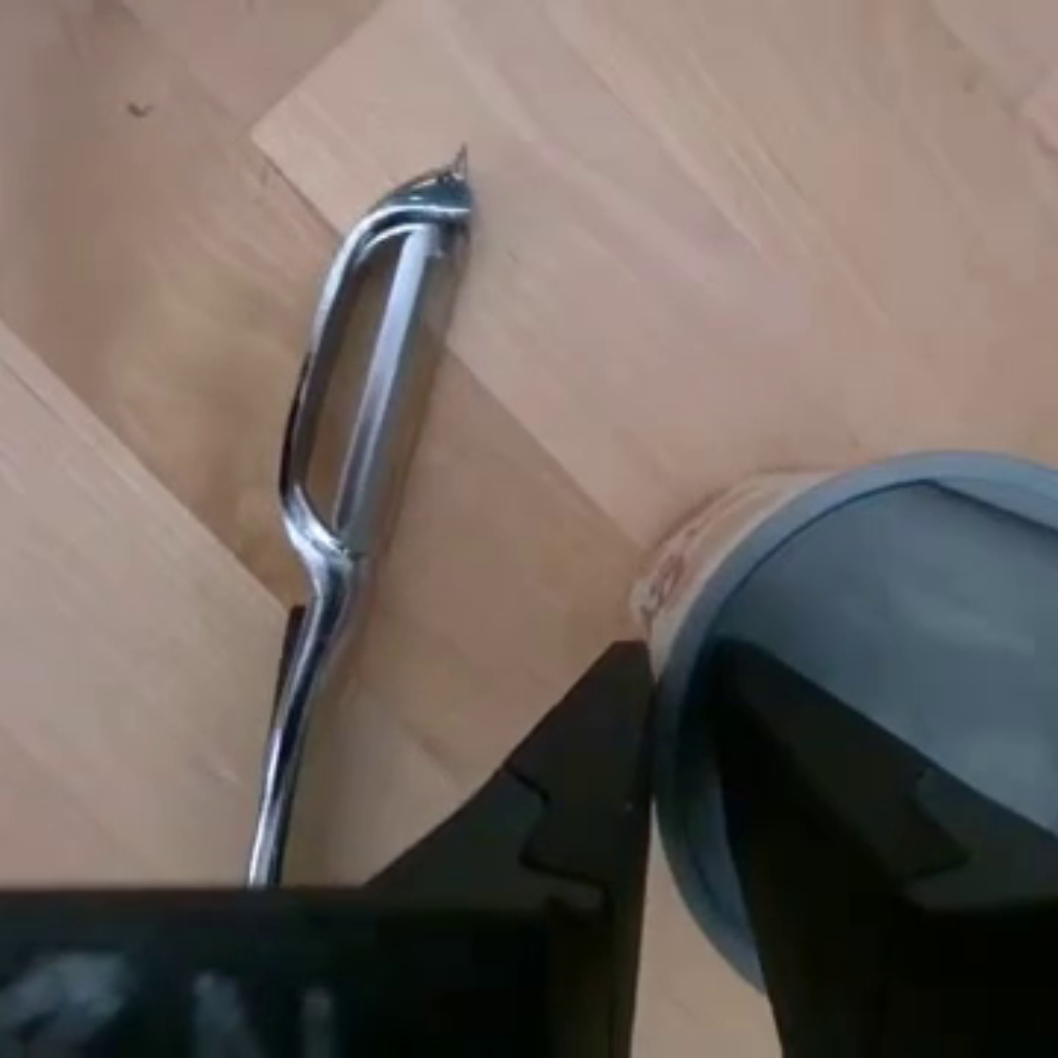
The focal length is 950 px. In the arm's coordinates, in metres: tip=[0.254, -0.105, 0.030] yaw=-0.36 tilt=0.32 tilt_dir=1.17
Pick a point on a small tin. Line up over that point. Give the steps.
Small tin: pixel (936, 692)
Spot straight below the gripper: (670, 632)
Gap right in the picture ~ 0.029 m
Gap up in the picture ~ -0.002 m
Picture right, in the arm's axes = (cos(yaw), sin(yaw)) = (cos(-0.36), sin(-0.36)) = (0.936, -0.352)
Picture up, in the arm's axes = (-sin(yaw), cos(yaw)) = (0.352, 0.936)
Move = gap right * picture right + gap up * picture up = 0.029 * (0.936, -0.352) + (-0.002) * (0.352, 0.936) = (0.026, -0.012) m
Target = tip + move = (0.254, -0.105) + (0.026, -0.012) = (0.280, -0.117) m
Length of the move = sqrt(0.026**2 + (-0.012)**2) = 0.029 m
Already lined up (within 0.02 m)? 0.029 >= 0.02, so no
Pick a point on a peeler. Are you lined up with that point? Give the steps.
Peeler: pixel (342, 442)
Spot straight below the gripper: (670, 632)
Gap right in the picture ~ -0.052 m
Gap up in the picture ~ 0.030 m
Picture right, in the arm's axes = (cos(yaw), sin(yaw)) = (cos(-0.36), sin(-0.36)) = (0.936, -0.352)
Picture up, in the arm's axes = (-sin(yaw), cos(yaw)) = (0.352, 0.936)
Move = gap right * picture right + gap up * picture up = -0.052 * (0.936, -0.352) + 0.030 * (0.352, 0.936) = (-0.038, 0.046) m
Target = tip + move = (0.254, -0.105) + (-0.038, 0.046) = (0.216, -0.059) m
Length of the move = sqrt((-0.038)**2 + 0.046**2) = 0.060 m
Lined up (within 0.02 m)? 0.060 >= 0.02, so no
